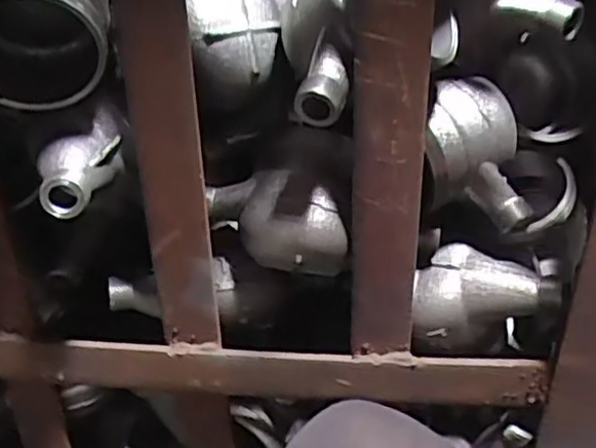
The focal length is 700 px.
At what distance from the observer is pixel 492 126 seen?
0.435 meters

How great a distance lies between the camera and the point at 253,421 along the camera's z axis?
1.733 ft

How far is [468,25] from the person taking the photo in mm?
444

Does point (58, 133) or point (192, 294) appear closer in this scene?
point (58, 133)

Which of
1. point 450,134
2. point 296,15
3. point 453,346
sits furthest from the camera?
point 453,346

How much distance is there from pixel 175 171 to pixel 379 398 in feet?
0.701

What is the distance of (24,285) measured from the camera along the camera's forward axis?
1.589ft

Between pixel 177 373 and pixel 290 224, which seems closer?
pixel 290 224

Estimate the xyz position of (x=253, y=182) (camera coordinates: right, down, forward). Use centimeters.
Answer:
(-2.8, -2.6, 43.6)

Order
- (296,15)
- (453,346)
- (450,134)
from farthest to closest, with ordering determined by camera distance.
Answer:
1. (453,346)
2. (450,134)
3. (296,15)

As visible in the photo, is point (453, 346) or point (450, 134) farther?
point (453, 346)

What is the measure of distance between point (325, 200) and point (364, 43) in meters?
0.103

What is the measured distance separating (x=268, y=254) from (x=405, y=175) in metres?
0.100

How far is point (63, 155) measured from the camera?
0.387m

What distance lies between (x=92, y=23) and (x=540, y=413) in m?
0.385

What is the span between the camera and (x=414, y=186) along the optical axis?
1.331ft

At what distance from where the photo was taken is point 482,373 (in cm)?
47.2

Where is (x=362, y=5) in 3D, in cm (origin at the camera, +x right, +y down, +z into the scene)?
(3.3, -11.0, 35.0)

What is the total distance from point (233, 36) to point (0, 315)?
267 mm

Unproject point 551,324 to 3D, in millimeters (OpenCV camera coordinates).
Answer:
(166, 65, 455)

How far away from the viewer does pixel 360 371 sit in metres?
0.476

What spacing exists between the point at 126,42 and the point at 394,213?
7.08 inches

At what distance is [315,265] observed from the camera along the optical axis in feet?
1.446
